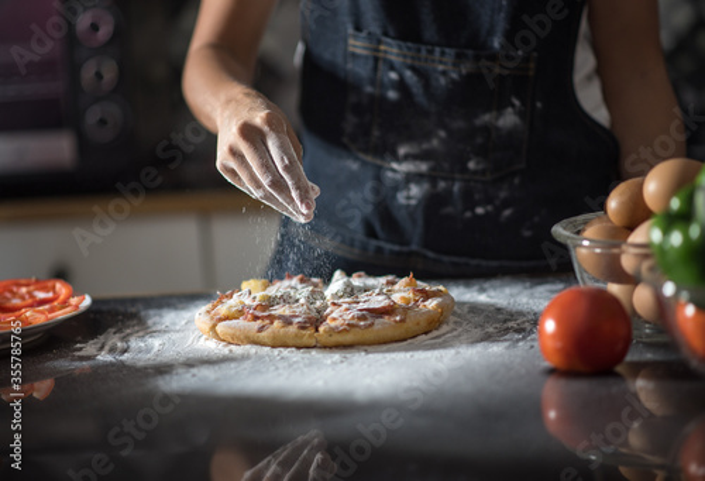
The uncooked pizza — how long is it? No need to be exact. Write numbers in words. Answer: twenty-four centimetres
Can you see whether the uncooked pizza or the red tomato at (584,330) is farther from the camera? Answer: the uncooked pizza
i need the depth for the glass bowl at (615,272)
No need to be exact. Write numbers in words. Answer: one hundred seven centimetres
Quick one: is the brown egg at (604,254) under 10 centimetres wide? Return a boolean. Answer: true
